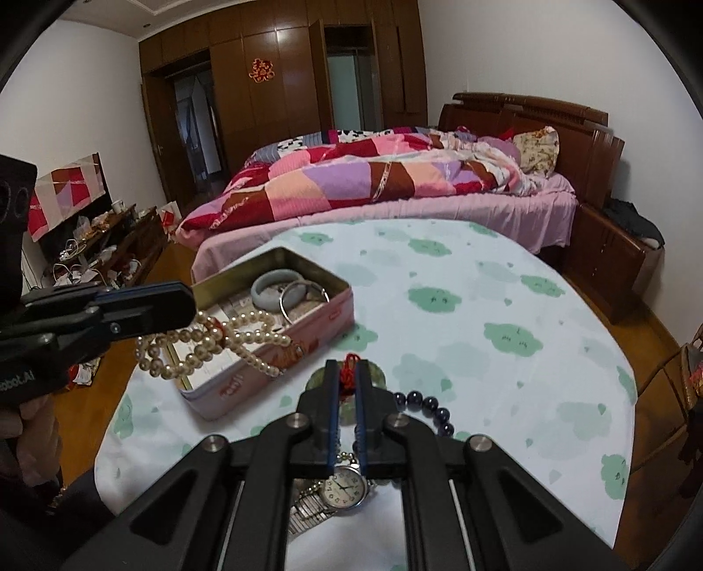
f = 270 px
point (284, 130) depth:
9 ft.
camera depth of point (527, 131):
4 ft.
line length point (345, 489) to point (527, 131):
7 ft.
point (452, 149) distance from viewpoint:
4 ft.
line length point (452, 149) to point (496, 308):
5 ft.
